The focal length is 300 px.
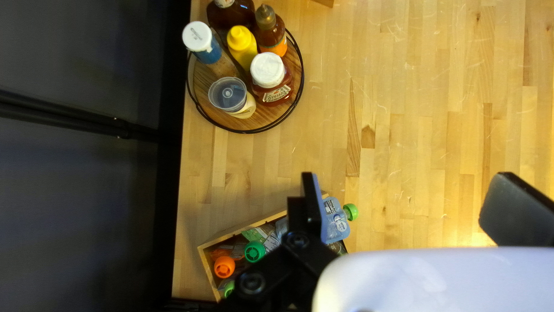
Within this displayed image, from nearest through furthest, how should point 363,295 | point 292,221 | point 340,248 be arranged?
point 363,295 → point 292,221 → point 340,248

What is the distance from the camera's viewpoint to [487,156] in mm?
605

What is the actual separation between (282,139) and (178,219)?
286 mm

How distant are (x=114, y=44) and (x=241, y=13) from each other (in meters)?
0.354

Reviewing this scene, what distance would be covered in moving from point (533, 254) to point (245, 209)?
1.928 ft

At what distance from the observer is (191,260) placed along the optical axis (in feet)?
2.144

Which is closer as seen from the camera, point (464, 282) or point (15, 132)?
point (464, 282)

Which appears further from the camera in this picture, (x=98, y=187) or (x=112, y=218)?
(x=112, y=218)

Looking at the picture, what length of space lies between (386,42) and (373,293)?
2.164 ft

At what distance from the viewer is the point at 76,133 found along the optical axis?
57.8 cm

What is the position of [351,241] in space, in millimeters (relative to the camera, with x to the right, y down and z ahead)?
(158, 164, 624)

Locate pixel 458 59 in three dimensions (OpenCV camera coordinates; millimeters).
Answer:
(372, -209, 616)

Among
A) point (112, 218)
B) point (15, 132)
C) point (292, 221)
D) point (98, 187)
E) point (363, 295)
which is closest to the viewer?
point (363, 295)

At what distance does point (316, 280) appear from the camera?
9.2cm

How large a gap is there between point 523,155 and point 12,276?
92.2 centimetres

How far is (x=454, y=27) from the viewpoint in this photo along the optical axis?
0.619m

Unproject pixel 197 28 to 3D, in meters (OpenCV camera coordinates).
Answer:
(-0.108, -0.185, 0.418)

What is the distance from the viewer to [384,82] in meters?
0.628

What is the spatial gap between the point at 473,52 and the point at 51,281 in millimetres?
907

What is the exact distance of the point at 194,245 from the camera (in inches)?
25.75

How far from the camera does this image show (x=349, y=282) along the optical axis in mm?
73

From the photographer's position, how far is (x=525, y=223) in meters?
0.124

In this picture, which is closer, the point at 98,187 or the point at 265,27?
the point at 265,27
